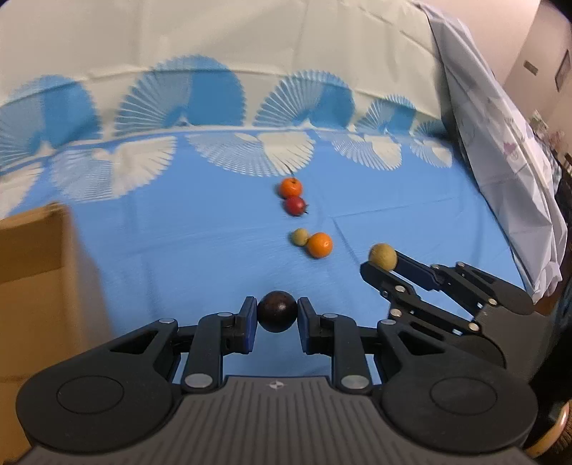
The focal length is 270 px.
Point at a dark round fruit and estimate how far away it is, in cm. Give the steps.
Pixel: (277, 310)
Edges: (263, 297), (291, 325)
Apparent span = √((291 - 263)² + (325 - 297)²) = 40 px
Physical span ≈ 2.2 cm
Depth = focal length × physical span / apparent span = 270 × 2.2 / 40 = 14.8 cm
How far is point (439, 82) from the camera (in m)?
0.650
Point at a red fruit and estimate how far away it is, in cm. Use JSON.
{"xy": [295, 204], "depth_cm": 42.1}
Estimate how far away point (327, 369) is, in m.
0.296
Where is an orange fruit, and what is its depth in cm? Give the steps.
Pixel: (320, 244)
Edges: (310, 254), (329, 236)
Apparent span = √((329 - 310)² + (254 - 236)²) = 26 px
Physical span ≈ 3.8 cm
Depth = focal length × physical span / apparent span = 270 × 3.8 / 26 = 39.5 cm
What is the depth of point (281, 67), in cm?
47.0
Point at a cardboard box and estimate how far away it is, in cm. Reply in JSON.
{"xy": [54, 288], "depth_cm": 23.4}
